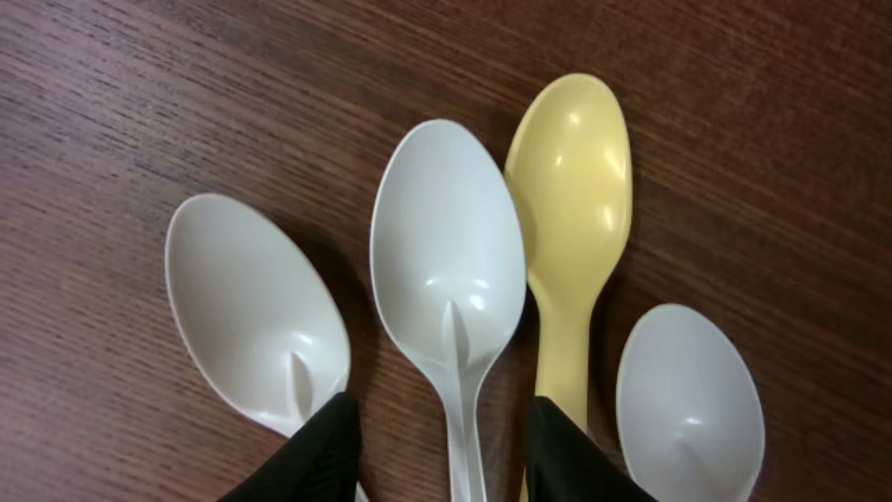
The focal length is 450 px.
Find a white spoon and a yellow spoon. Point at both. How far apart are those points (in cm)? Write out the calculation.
White spoon: pixel (448, 244), depth ≈ 10.7 cm
Yellow spoon: pixel (567, 166), depth ≈ 11.4 cm
Offset across the image ≈ 3.6 cm
Depth offset = 11.4 − 10.7 = 0.7 cm
Total distance = √(offset across the image² + depth offset²) = √(3.6² + 0.7²) = 3.7 cm
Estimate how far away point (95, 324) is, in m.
0.116
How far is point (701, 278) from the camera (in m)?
0.123
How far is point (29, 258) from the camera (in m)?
0.114
